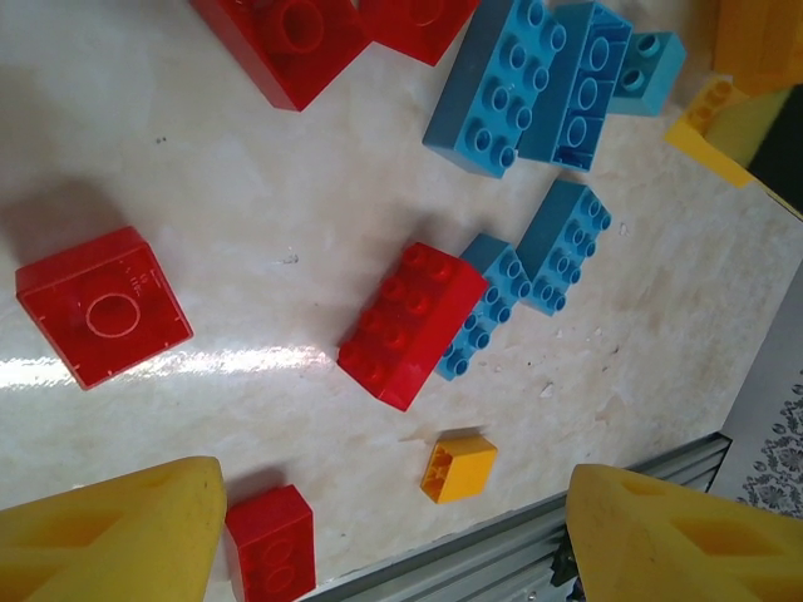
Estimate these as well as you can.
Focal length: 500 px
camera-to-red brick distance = 19.5 cm
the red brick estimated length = 6.3 cm
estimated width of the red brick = 3.8 cm
